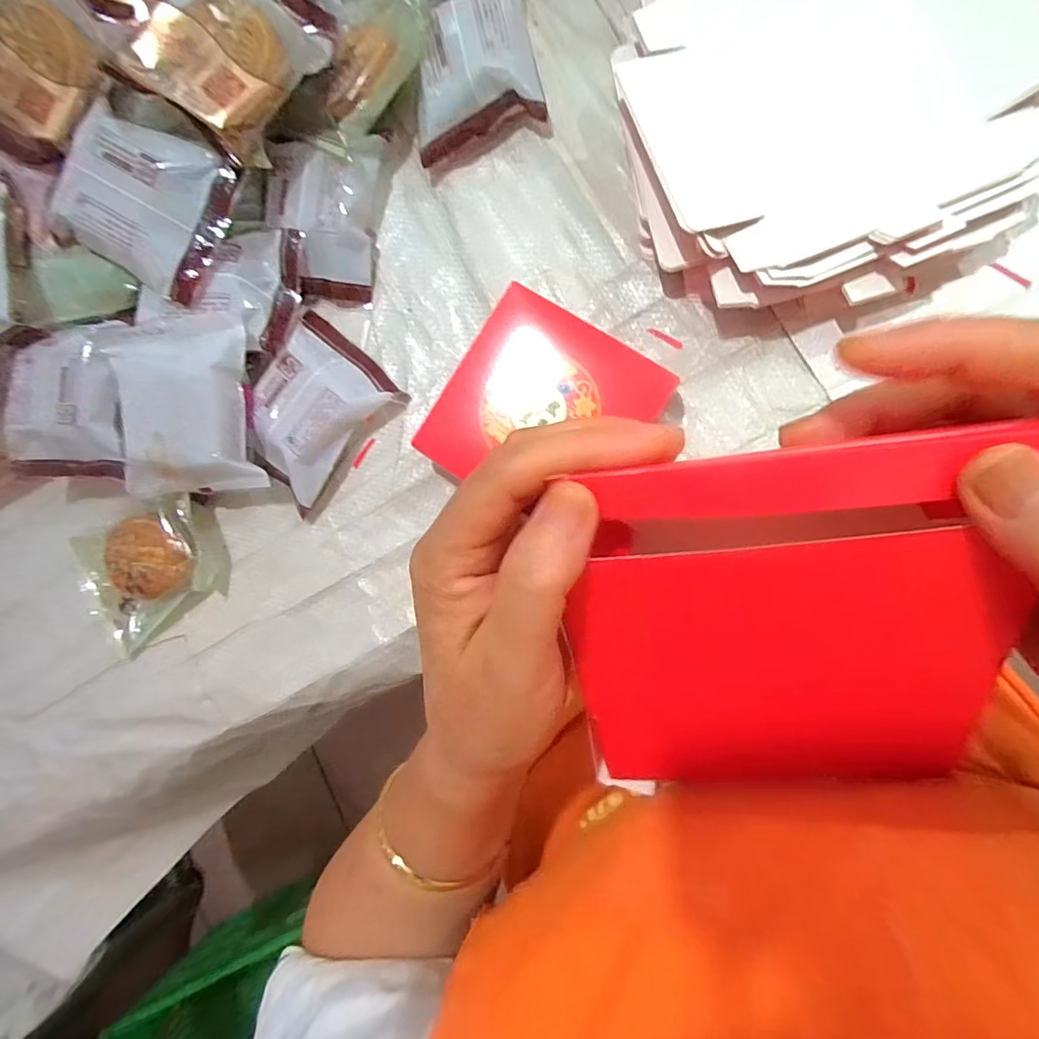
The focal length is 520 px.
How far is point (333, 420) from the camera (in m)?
0.380
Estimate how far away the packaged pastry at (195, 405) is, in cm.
37.9
